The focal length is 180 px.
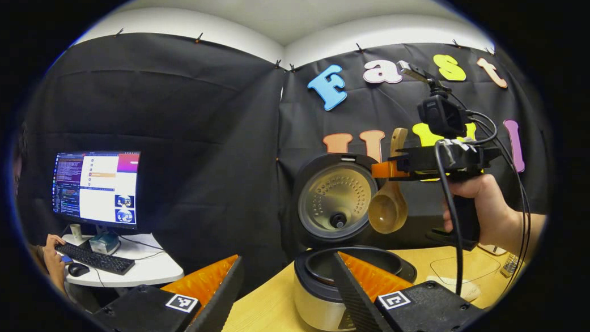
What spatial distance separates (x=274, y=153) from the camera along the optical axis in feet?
3.416

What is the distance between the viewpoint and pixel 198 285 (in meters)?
0.076

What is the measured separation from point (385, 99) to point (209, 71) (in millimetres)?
938

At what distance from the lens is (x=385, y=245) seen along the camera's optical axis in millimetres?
663

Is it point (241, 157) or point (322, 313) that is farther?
point (241, 157)

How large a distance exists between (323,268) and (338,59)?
1262 mm

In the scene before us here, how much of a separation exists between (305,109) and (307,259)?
3.179 ft

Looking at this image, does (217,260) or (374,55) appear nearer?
(217,260)

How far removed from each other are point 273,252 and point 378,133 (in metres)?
0.911

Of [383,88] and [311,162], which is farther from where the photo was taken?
[383,88]

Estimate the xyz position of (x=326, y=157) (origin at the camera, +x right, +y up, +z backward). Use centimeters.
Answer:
(6.2, 2.0, -35.2)

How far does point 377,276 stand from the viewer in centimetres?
8.9

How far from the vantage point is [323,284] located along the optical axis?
0.751 feet

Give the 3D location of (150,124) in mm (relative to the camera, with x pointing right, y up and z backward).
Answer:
(-637, 229, -592)

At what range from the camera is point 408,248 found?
60.5cm

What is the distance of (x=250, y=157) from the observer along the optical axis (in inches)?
37.37

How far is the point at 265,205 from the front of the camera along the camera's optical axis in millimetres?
941
